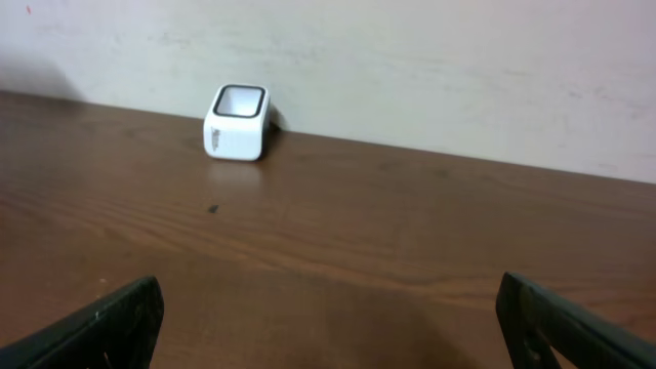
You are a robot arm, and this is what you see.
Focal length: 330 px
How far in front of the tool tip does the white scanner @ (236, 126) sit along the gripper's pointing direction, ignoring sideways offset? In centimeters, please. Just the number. 40
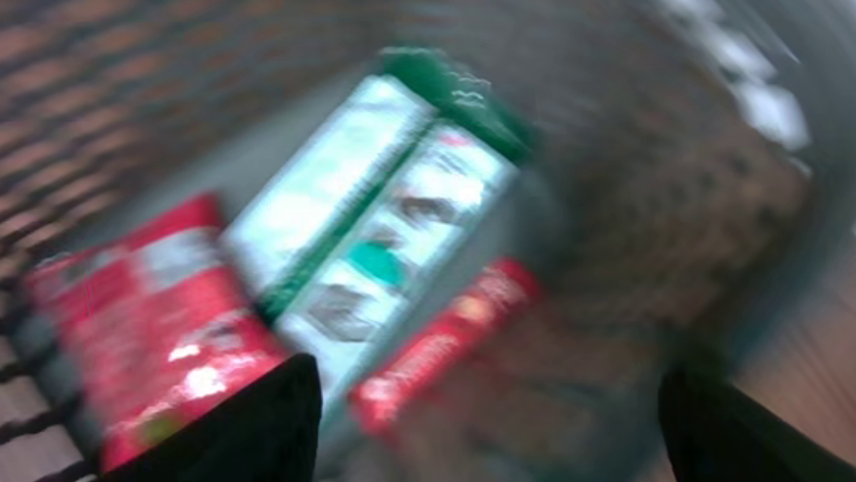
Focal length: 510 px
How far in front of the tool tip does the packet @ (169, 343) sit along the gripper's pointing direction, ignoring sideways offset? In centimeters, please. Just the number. 16
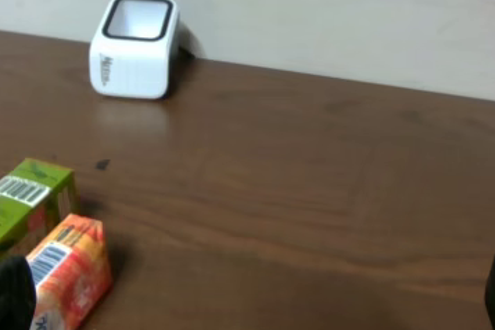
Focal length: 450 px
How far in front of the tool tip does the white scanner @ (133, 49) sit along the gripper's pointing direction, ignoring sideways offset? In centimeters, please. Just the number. 40
